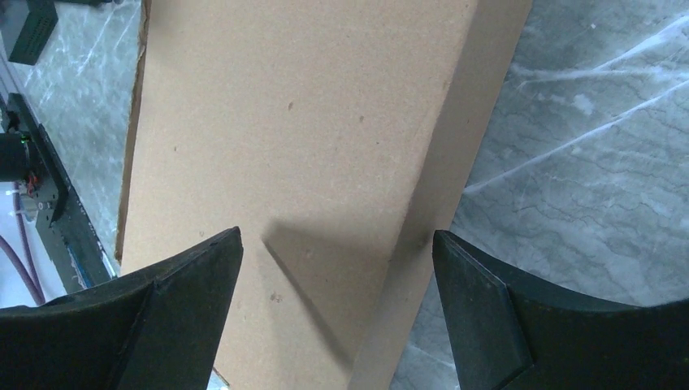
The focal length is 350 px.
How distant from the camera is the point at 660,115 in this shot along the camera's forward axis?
0.129m

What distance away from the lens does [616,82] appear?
135mm

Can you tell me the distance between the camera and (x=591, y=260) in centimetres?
14.4

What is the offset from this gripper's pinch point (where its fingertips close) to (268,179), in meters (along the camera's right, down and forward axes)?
(-0.030, -0.025, 0.002)

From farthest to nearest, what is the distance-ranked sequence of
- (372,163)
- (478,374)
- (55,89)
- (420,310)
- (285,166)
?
1. (55,89)
2. (420,310)
3. (285,166)
4. (372,163)
5. (478,374)

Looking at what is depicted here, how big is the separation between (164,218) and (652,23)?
0.241m

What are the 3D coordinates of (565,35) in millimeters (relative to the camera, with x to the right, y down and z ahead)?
(88, -65, 143)

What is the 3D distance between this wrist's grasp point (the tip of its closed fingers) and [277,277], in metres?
0.032

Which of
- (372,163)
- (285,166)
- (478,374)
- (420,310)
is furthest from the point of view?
(420,310)

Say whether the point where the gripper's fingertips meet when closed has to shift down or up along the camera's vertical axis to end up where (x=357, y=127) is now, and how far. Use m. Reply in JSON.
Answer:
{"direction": "up", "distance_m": 0.042}

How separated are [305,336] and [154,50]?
6.80 inches

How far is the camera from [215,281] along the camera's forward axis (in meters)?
0.120

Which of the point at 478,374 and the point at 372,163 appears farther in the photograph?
the point at 372,163

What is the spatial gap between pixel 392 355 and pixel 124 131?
327 mm

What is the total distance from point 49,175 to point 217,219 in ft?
1.319

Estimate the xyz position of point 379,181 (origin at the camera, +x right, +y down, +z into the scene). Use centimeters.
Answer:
(1.0, -0.4, 12.3)

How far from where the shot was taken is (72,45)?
0.390 metres

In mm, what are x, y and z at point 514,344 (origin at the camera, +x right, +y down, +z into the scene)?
(35, 33, 75)

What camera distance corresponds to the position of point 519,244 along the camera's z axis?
0.158 m

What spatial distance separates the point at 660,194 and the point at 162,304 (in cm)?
17.1

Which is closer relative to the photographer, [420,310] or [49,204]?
[420,310]

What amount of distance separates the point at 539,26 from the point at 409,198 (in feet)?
0.323

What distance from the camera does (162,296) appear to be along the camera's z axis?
0.087 m

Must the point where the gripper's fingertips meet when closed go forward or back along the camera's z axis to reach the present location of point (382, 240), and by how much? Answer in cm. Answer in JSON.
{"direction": "back", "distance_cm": 2.6}

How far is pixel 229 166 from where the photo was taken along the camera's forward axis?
0.542 feet

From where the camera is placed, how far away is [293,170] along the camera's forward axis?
143 millimetres
